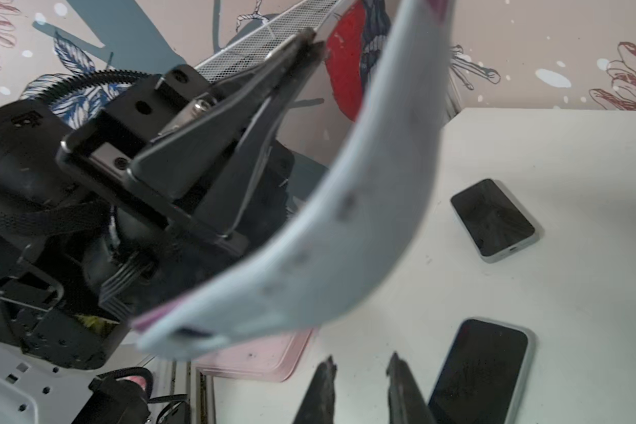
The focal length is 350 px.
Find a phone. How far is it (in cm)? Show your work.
Position in the image: (477, 393)
Opposite edges: (433, 390), (515, 415)
Size in the image = √((515 − 433)² + (415 − 390)²) = 86 px
Actual size ≈ 7.3 cm
Depth = focal length × actual size / size in the image = 350 × 7.3 / 86 = 29.7 cm
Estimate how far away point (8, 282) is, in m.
0.210
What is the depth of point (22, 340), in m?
0.218
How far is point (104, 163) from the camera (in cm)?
14.1
